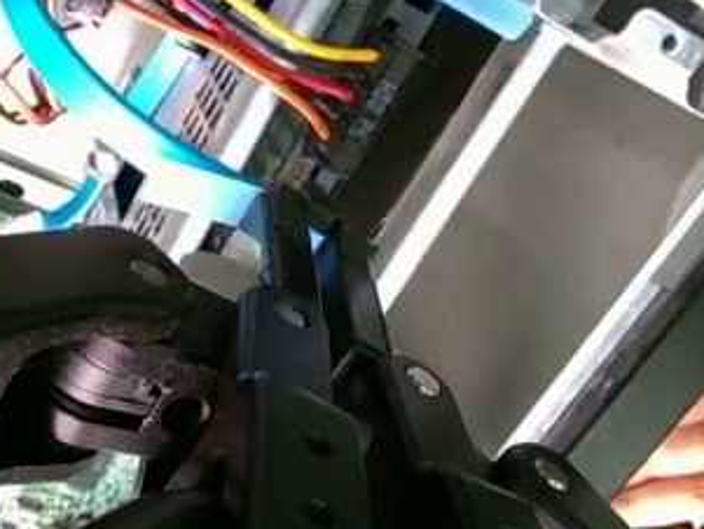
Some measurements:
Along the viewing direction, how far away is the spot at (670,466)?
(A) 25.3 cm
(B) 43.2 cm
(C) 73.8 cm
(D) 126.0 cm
(B)
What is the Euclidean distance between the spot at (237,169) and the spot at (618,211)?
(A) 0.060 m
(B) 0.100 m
(B)
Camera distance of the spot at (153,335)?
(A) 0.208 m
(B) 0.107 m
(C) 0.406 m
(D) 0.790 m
(B)
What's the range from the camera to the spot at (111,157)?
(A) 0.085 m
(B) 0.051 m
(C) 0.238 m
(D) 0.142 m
(C)
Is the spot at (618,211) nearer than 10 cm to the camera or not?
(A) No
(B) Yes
(A)
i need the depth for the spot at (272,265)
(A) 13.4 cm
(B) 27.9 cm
(A)
